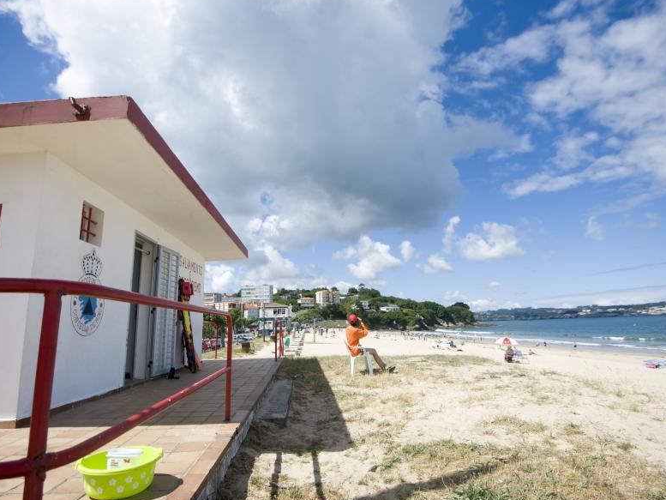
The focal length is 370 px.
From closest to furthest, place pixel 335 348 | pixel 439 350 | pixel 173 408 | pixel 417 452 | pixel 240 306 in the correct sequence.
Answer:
pixel 417 452 → pixel 173 408 → pixel 335 348 → pixel 439 350 → pixel 240 306

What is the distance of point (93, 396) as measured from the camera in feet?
15.9

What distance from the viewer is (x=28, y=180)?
3.97 meters

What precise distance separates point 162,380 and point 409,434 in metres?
4.85

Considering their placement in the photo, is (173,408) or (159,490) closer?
(159,490)

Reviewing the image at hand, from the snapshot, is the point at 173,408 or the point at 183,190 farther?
the point at 183,190

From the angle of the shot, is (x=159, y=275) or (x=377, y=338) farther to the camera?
(x=377, y=338)

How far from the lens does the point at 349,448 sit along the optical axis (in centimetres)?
370

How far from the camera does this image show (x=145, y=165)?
4448 mm

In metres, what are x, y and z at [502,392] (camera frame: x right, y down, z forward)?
(2.85, 2.40, 6.43)

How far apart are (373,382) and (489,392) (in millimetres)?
2022

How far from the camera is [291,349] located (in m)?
16.3

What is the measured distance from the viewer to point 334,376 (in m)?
7.97

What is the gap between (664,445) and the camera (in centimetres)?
387

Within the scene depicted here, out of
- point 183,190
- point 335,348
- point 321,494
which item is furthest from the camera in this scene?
point 335,348

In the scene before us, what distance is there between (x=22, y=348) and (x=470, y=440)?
464 centimetres

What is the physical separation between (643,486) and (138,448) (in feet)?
11.9

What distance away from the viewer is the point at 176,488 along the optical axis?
6.94ft

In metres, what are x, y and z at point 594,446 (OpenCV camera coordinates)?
(2.53, 1.91, 3.74)

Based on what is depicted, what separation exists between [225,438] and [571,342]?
4063cm

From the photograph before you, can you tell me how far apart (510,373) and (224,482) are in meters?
7.93

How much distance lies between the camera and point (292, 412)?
5062mm

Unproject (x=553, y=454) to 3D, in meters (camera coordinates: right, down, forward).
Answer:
(2.00, 1.87, 3.49)
